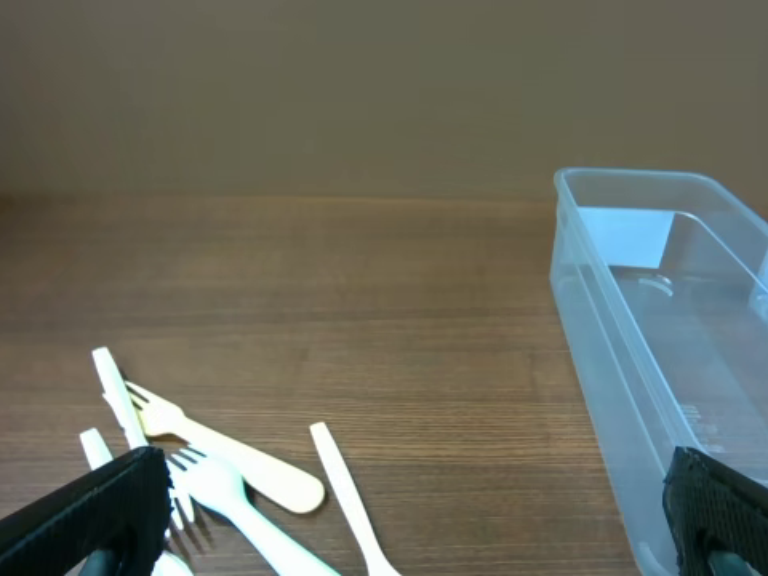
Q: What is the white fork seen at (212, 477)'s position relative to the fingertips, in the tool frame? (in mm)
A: 108 mm left, then 134 mm down, then 127 mm forward
